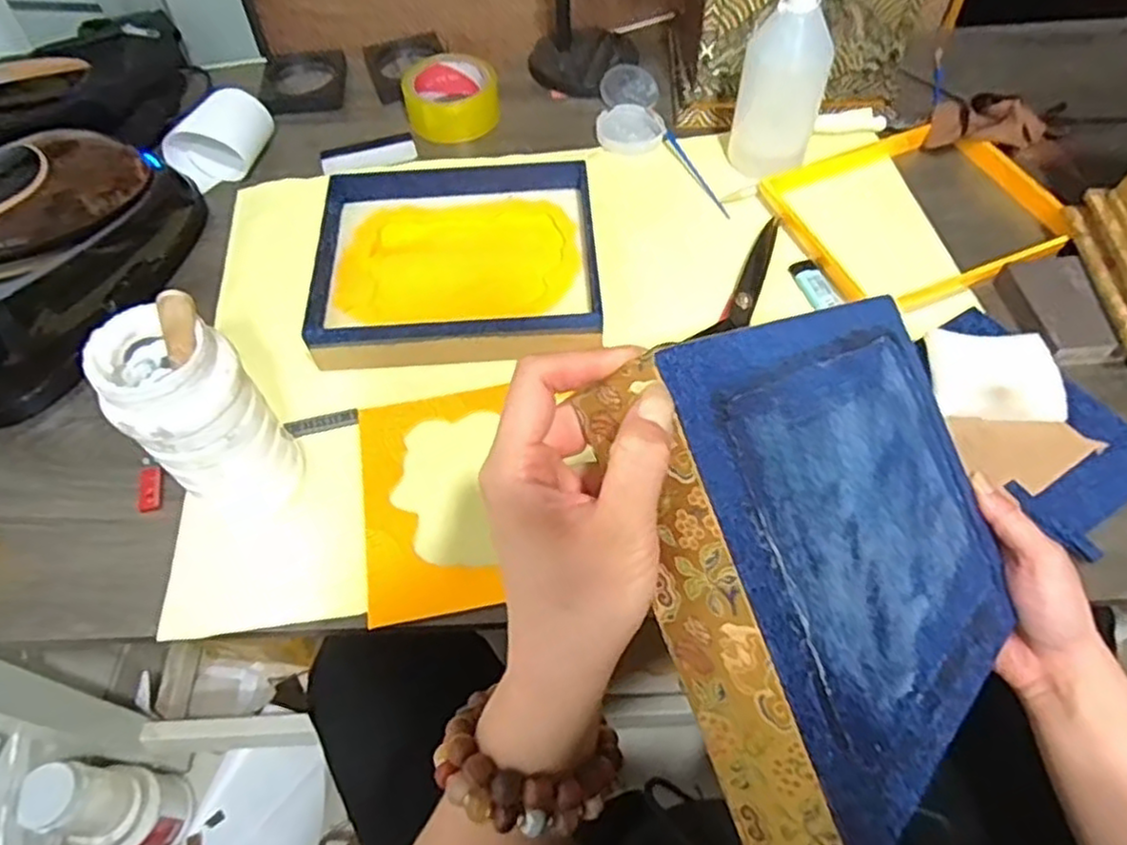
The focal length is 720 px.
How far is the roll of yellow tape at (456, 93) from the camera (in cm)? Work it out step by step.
Opposite edges: (402, 99), (499, 99)
True size ≈ 10.6 cm
Size in pixels = 499 − 402 = 97 px
Depth = focal length × true size / size in pixels = 720 × 10.6 / 97 = 78.7 cm
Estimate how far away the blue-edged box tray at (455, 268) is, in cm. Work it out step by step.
Opposite edges: (310, 278), (597, 260)
True size ≈ 26.1 cm
Size in pixels = √((597 − 310)² + (278 − 260)²) = 288 px
Depth = focal length × true size / size in pixels = 720 × 26.1 / 288 = 65.2 cm
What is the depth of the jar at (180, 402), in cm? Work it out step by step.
Opposite edges: (131, 308), (269, 512)
True size ≈ 16.5 cm
Size in pixels = √((269 − 131)² + (512 − 308)²) = 246 px
Depth = focal length × true size / size in pixels = 720 × 16.5 / 246 = 48.3 cm
